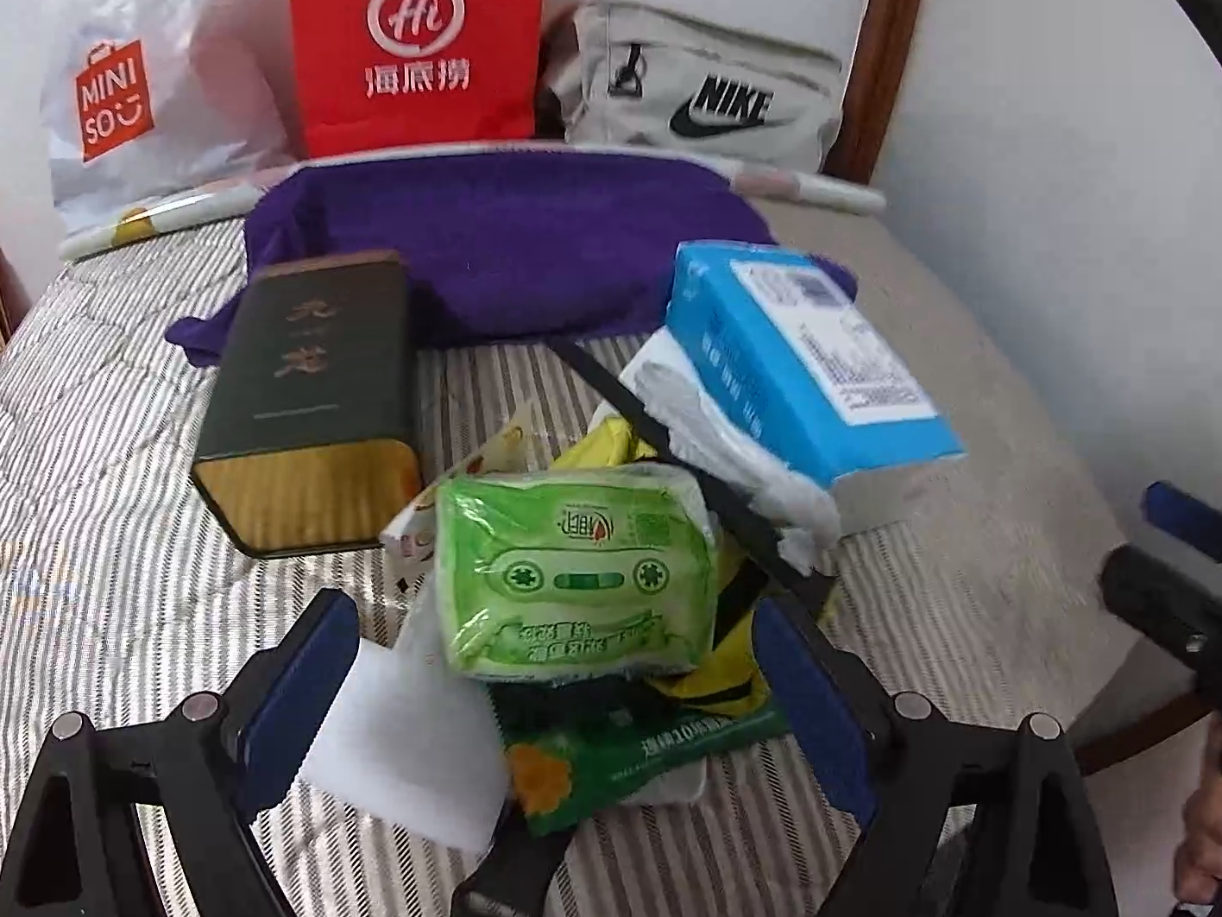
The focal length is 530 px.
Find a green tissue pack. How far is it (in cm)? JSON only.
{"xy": [562, 573], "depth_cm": 12.7}
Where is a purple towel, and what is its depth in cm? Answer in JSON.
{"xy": [519, 246], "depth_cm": 34.4}
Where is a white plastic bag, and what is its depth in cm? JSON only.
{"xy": [159, 125], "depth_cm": 28.3}
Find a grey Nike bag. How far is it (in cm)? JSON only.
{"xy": [652, 79], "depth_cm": 41.4}
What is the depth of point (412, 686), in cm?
13.3
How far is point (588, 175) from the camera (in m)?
0.405
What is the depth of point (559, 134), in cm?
49.9
